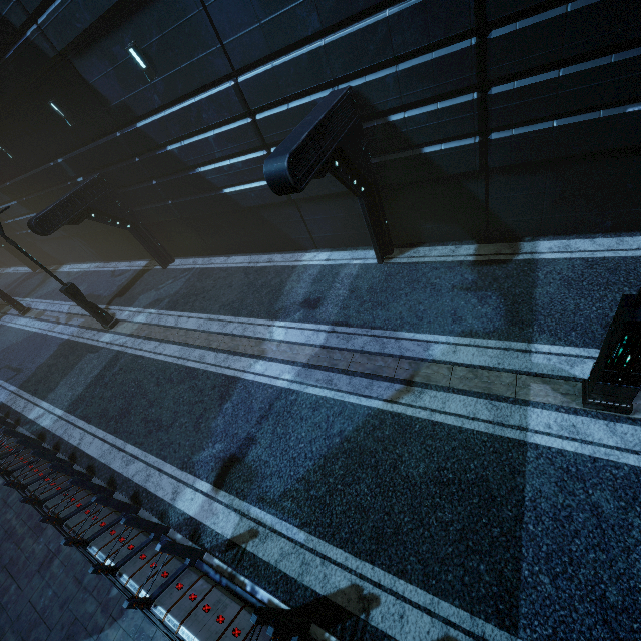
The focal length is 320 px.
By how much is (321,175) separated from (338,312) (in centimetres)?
410

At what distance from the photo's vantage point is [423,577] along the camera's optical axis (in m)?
5.14

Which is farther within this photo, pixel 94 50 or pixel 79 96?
pixel 79 96

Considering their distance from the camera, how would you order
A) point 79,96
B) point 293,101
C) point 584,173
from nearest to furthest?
point 584,173, point 293,101, point 79,96

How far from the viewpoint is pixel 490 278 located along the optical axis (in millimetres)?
8602

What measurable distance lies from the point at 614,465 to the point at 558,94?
6.91 meters

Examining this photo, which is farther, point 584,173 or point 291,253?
point 291,253

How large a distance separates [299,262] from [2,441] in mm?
12225

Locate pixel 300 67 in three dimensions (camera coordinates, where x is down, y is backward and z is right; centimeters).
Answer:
(-612, -775, -47)

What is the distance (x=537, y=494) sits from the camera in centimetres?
530

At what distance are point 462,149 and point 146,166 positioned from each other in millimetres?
11438

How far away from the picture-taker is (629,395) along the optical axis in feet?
17.1

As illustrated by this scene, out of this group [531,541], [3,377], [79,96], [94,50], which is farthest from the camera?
[3,377]

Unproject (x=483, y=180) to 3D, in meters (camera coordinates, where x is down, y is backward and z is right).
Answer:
(-3.63, -8.33, 4.23)

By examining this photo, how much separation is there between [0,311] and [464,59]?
3064cm

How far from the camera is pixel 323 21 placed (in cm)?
707

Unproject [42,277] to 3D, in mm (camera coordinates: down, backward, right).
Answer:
(-3254, -24500, -21246)

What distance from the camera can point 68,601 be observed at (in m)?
7.03

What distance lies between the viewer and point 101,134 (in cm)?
1274

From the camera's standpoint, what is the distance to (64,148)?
13984 mm

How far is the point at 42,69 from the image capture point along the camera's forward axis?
35.8 ft

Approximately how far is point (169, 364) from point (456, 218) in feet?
34.7

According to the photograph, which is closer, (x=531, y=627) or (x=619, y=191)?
(x=531, y=627)
